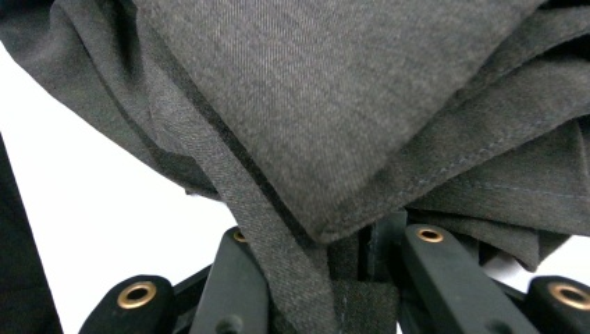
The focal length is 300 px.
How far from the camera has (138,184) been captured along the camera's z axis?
12.8cm

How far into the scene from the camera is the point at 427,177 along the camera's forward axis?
0.228ft

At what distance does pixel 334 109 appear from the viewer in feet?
0.23

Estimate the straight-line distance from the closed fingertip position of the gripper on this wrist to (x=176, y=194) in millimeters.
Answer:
60

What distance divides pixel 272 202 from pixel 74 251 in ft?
0.31

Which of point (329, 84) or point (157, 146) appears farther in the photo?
point (157, 146)

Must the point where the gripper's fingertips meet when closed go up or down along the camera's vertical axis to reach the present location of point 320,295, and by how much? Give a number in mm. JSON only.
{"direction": "down", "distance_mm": 20}

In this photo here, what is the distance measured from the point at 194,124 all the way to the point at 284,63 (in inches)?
1.07

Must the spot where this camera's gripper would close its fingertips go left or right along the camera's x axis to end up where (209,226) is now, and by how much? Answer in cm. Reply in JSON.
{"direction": "left", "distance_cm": 4.3}

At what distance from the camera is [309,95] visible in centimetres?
7.0

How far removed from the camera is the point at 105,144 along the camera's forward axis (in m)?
0.12

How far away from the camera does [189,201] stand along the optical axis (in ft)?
0.40

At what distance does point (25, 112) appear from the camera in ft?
0.46

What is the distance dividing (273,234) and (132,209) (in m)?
0.09

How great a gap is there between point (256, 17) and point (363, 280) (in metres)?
0.07

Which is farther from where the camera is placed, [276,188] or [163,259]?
[163,259]

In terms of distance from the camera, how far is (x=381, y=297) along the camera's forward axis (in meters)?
0.07

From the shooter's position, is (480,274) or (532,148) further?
(532,148)

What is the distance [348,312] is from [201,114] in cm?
6.0

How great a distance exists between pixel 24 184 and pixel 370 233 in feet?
0.46

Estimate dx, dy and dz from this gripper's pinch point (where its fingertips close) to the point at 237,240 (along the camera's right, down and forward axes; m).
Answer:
(-0.023, 0.012, -0.038)

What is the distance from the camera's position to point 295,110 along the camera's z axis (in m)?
0.07

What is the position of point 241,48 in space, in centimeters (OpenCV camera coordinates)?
(-1.3, -2.9, 7.3)

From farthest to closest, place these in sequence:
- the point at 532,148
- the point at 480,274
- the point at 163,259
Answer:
the point at 163,259 > the point at 532,148 > the point at 480,274

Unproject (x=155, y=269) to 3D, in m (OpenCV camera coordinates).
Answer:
(-0.054, 0.040, 0.117)

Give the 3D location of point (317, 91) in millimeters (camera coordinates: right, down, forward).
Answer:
(5, -18, 70)

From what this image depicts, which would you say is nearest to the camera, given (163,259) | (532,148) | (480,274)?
(480,274)
